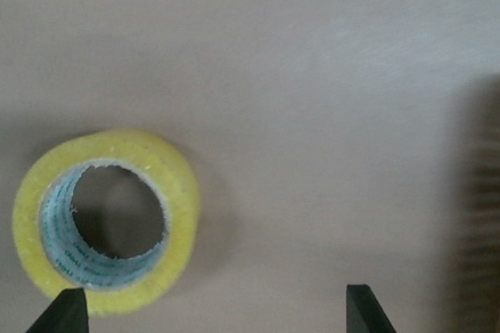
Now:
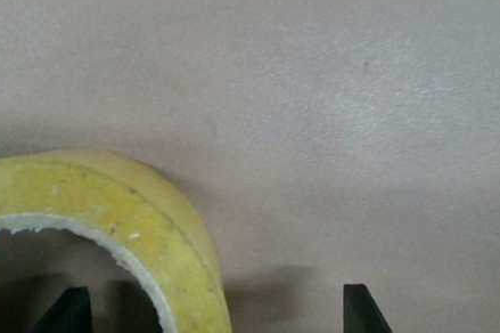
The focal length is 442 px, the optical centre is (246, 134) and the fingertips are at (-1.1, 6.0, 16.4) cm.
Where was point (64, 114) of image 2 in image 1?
[114, 109]
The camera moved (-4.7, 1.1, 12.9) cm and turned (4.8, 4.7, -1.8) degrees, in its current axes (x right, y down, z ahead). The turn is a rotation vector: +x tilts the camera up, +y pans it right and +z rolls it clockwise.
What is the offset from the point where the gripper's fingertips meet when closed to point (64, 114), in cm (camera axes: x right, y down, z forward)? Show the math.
Match in image 1: (114, 109)
Lens distortion: small
Without the rotation = (114, 109) rotated by (-4.8, -4.7, 1.8) degrees = (74, 141)
Parallax in y = 141 - 114 = 27 px
Pixels from centre = 141 - 134 = 7 px
Depth = (focal length × move down - pixels from centre × move ahead) / parallax = (442 × 1.1 - 7 × 12.9) / 27 = (486.2 - 90.3) / 27 = 395.9 / 27 = 14.7 cm
Right of the camera = (x - centre x) × depth / focal length = (64 - 246) × 14.7 / 442 = -6.1 cm
Down from the camera = (y - centre y) × depth / focal length = (114 - 134) × 14.7 / 442 = -0.7 cm
Offset = (right, down, depth) - fingertips = (-6.1, -0.7, 14.7) - (-1.1, 6.0, 16.4) = (-5.0, -6.7, -1.7) cm
Would the fingertips close on that exact spot? no
